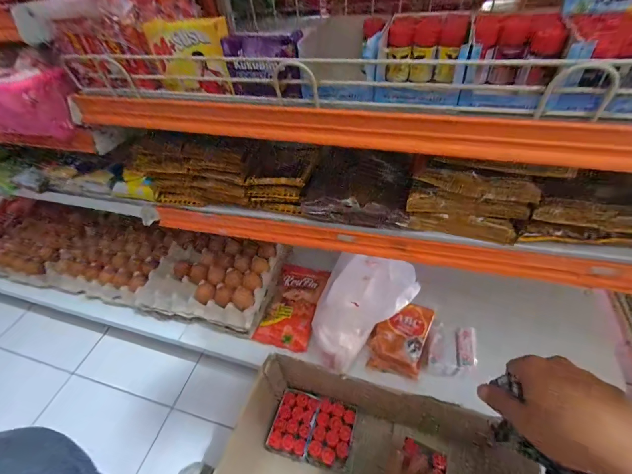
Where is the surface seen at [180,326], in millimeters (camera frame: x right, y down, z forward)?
(-311, 205, 724)

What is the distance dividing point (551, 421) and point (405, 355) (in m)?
0.353

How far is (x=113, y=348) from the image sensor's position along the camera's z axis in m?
0.848

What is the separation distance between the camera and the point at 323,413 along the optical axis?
62.3cm

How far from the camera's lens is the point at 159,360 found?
79.7cm

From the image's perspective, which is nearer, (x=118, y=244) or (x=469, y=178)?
(x=469, y=178)

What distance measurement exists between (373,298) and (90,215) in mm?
849

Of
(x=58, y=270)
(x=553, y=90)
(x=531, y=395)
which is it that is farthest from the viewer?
(x=58, y=270)

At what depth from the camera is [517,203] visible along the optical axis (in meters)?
0.355

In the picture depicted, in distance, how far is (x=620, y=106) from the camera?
0.240 metres

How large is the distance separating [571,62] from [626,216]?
0.222 meters

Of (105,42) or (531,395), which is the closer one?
(531,395)

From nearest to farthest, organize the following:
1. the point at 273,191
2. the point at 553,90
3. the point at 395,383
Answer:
the point at 553,90, the point at 273,191, the point at 395,383

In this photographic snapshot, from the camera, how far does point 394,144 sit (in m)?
0.334

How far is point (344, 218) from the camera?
43.4cm

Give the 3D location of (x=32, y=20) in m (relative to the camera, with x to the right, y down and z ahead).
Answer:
(-0.340, -0.260, 0.364)

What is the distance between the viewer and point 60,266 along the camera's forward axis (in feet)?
2.871

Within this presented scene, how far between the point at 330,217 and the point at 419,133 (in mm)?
168

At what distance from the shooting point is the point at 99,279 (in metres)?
0.815

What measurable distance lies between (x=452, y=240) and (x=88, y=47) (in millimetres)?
522

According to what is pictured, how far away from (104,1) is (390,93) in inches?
13.36

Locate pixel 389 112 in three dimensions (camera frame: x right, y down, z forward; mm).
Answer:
(74, -126, 310)

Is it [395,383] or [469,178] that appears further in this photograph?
[395,383]
